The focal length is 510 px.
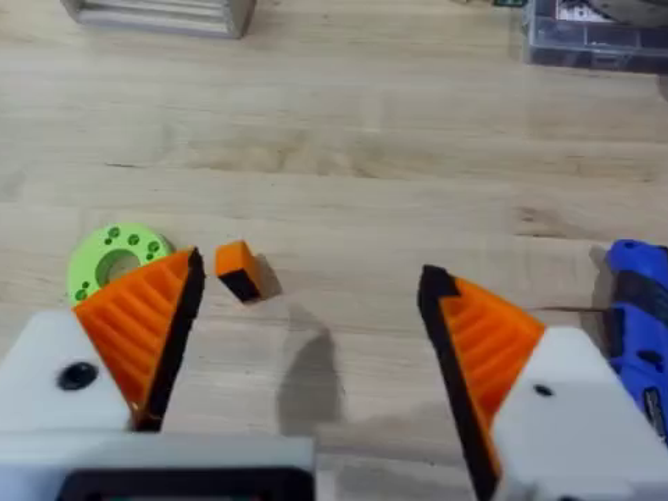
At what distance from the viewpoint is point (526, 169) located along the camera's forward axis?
444 mm

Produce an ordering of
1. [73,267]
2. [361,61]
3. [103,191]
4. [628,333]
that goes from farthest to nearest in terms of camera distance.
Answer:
1. [361,61]
2. [103,191]
3. [73,267]
4. [628,333]

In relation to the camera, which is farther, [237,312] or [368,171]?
[368,171]

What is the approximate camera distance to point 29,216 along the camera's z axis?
0.448 m

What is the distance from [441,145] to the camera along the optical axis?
17.91 inches

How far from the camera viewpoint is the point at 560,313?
1.324ft

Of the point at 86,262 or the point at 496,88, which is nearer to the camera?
the point at 86,262

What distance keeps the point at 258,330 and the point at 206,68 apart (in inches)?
10.48

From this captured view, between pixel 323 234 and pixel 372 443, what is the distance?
169 millimetres

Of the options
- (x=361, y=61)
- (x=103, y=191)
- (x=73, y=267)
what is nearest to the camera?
(x=73, y=267)

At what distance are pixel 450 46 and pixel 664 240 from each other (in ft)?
0.821

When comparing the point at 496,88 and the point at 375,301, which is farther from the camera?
the point at 496,88

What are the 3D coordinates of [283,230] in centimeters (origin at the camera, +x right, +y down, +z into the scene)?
(-4.4, -1.7, 43.4)

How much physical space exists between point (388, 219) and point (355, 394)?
146 millimetres

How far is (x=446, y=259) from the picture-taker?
42.1cm

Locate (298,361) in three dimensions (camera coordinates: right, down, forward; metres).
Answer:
(-0.028, 0.087, 0.399)

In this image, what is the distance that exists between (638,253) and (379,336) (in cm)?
19.8

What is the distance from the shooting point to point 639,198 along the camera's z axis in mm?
432

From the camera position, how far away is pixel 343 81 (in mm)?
481

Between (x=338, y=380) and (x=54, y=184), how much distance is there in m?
0.315

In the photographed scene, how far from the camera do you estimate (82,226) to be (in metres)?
0.443

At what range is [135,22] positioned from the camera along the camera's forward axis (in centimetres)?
50.6

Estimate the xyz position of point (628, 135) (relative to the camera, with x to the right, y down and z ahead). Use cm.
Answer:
(25.2, -9.9, 45.1)
